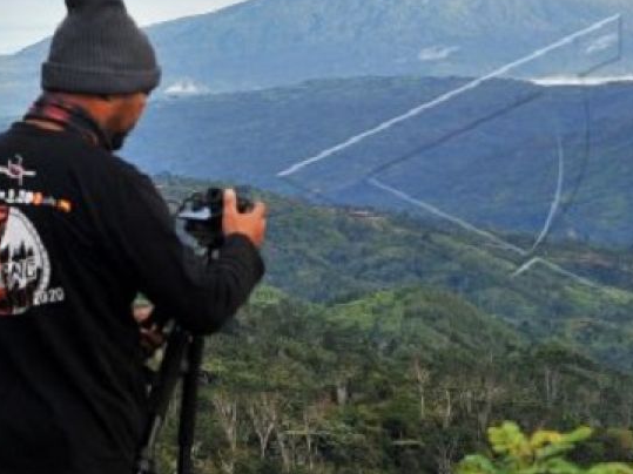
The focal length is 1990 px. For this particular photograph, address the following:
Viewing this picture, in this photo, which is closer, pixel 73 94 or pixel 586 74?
pixel 73 94

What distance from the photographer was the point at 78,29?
6028mm

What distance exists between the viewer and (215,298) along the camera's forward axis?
572 cm

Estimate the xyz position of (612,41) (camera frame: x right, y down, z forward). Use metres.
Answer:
(5.11, -3.38, 34.15)

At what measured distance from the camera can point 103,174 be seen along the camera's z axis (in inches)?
226

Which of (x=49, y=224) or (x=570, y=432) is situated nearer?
(x=570, y=432)

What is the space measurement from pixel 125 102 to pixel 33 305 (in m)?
0.70

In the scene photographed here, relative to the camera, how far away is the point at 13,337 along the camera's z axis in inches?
228

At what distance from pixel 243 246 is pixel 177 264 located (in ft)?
0.85

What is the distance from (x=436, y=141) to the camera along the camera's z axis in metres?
22.3

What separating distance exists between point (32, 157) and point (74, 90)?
0.29 meters

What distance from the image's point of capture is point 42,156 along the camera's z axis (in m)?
5.79

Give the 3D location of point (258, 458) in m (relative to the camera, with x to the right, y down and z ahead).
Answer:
(-2.08, 8.07, 73.27)

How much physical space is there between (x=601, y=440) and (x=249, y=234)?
6794 centimetres

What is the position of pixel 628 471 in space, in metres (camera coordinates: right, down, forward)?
(0.72, 0.54, 4.58)

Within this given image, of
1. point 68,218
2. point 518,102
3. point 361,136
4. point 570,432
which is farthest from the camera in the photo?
point 518,102

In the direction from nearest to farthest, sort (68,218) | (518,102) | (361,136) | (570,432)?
1. (570,432)
2. (68,218)
3. (361,136)
4. (518,102)

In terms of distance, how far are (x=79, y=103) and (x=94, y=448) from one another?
1.02 m

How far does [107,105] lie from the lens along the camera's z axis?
5994 mm

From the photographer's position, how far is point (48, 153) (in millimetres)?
5789

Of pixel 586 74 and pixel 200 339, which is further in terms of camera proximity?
pixel 586 74

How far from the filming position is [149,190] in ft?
19.0

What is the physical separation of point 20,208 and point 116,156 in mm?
324
